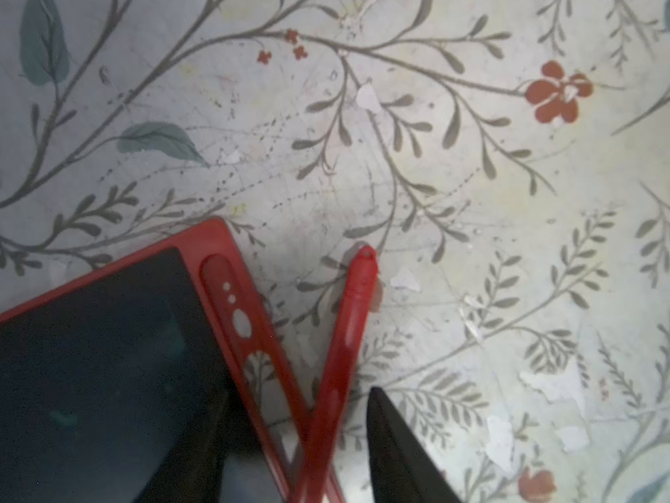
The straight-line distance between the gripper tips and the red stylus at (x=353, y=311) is 0.030 metres.
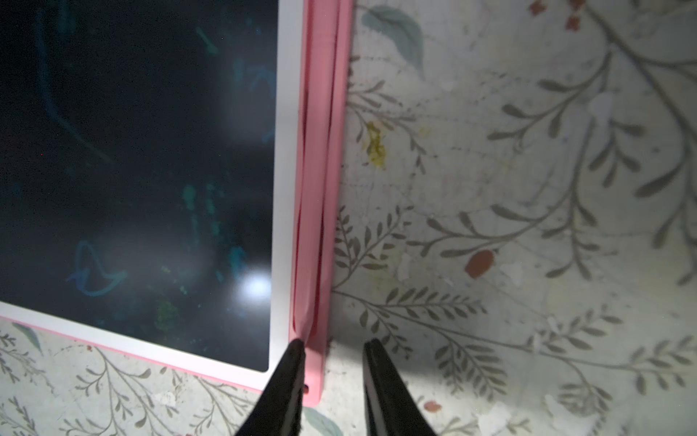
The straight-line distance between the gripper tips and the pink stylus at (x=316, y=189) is 0.060 metres.
